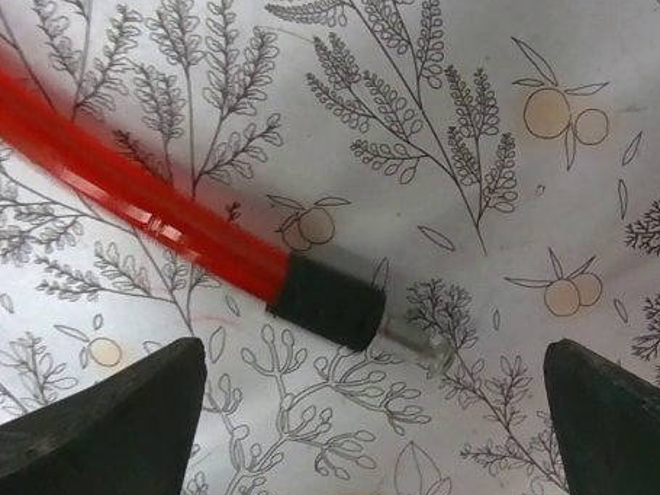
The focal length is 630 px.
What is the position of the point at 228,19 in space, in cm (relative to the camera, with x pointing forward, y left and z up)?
(14.0, 2.2, 4.9)

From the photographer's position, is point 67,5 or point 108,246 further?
point 108,246

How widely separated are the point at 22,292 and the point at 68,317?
0.013 m

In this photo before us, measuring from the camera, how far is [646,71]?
136 mm

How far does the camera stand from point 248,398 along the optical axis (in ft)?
0.580

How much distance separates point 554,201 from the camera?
148 millimetres

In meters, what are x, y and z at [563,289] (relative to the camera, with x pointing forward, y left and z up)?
(0.157, -0.060, -0.011)

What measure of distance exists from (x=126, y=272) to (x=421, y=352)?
79 millimetres

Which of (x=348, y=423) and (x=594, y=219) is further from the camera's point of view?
(x=348, y=423)

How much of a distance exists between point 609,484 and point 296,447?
3.92 inches

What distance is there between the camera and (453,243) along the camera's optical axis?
154mm

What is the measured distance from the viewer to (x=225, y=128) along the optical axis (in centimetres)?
14.9

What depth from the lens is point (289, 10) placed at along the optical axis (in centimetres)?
13.8

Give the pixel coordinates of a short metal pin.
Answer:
(409, 337)

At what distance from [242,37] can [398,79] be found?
0.115 feet

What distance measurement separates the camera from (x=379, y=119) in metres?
0.145

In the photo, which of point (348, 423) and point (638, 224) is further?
point (348, 423)

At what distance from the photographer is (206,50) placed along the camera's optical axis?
142 millimetres
